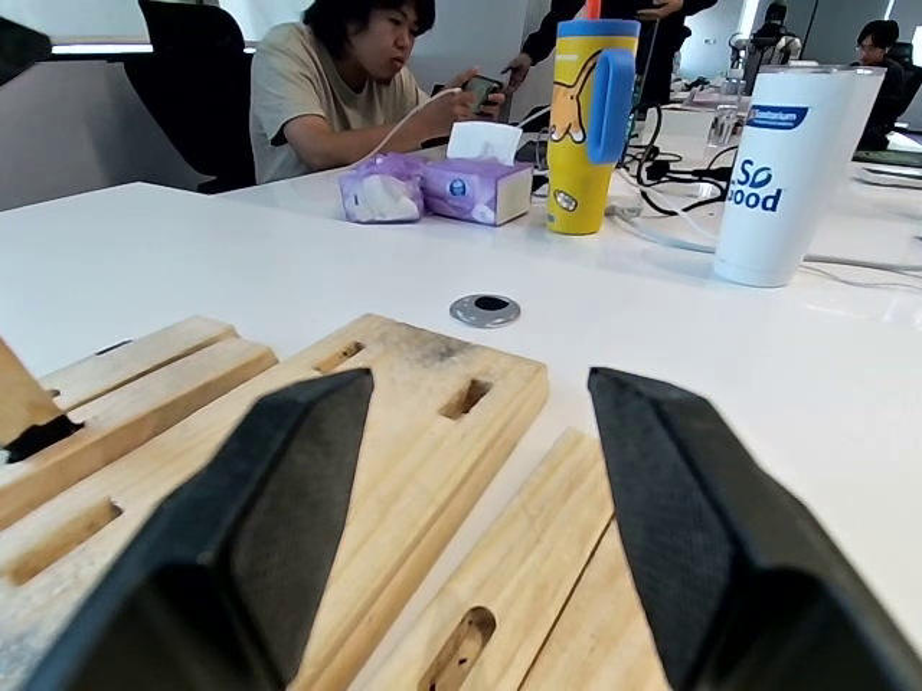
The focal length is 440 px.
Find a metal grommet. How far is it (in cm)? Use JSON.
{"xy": [476, 310], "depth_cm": 34.8}
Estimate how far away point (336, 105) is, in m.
1.03
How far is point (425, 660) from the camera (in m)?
0.12
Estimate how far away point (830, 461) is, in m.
0.21
